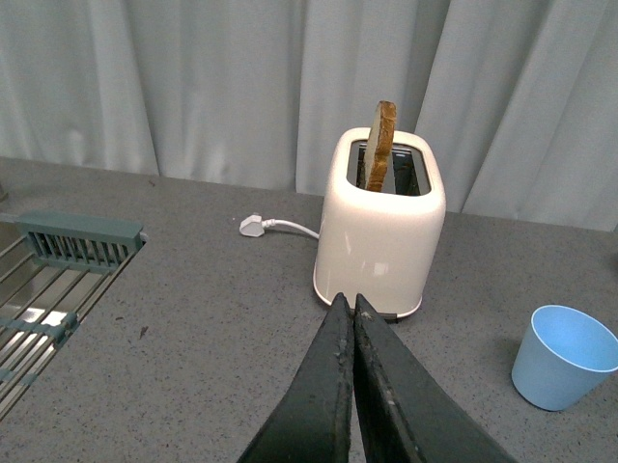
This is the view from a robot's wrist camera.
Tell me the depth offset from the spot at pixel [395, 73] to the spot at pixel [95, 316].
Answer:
-0.127 m
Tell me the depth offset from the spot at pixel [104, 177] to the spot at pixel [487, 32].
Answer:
-0.212 m
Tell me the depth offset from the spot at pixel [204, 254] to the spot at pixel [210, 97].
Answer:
0.094 m
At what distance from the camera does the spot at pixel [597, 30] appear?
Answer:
0.504 m
